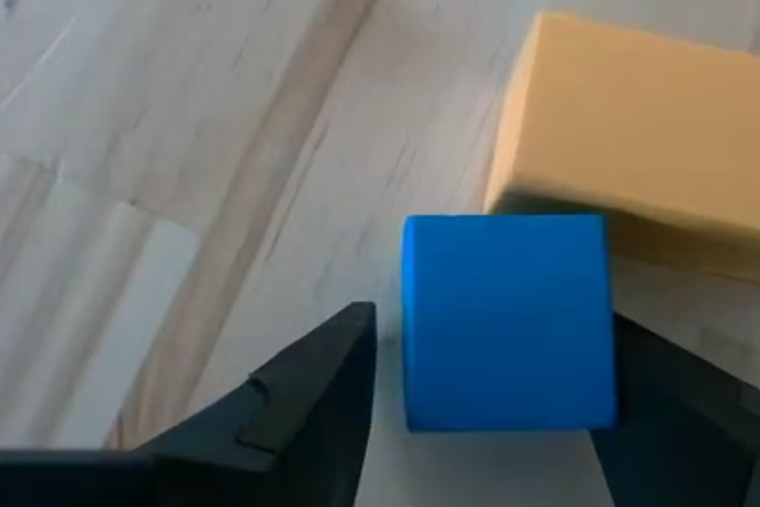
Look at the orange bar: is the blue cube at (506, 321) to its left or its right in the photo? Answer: left
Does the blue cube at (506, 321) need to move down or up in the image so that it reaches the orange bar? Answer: up
